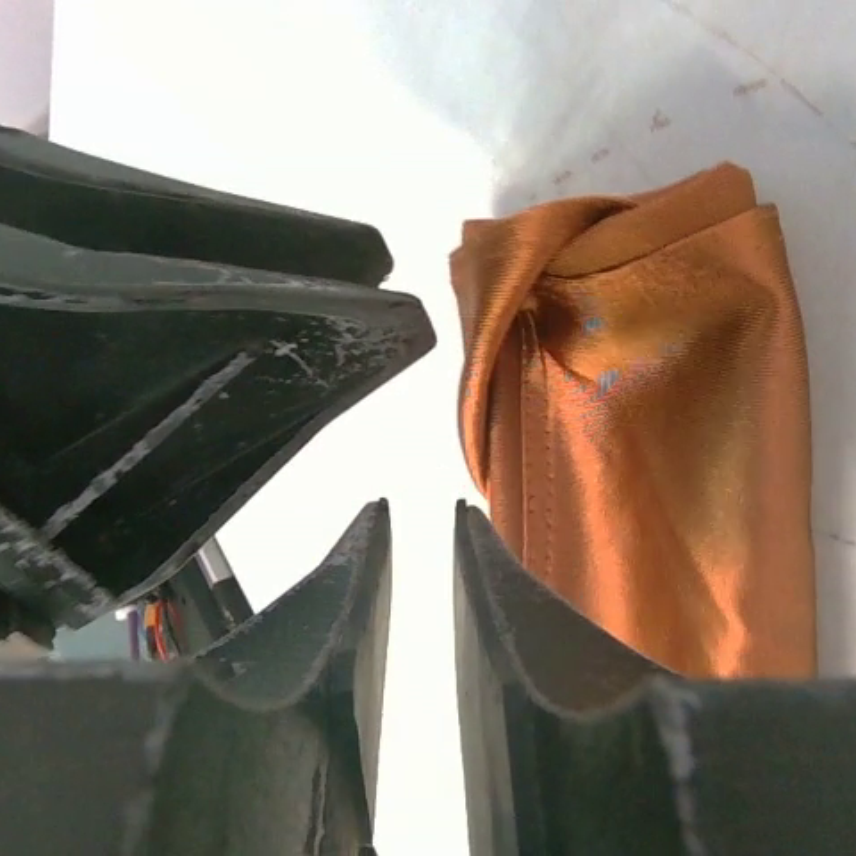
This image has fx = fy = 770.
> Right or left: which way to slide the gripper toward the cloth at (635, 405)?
For the cloth, it's right.
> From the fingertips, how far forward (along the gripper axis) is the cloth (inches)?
Close to 0.8 inches.
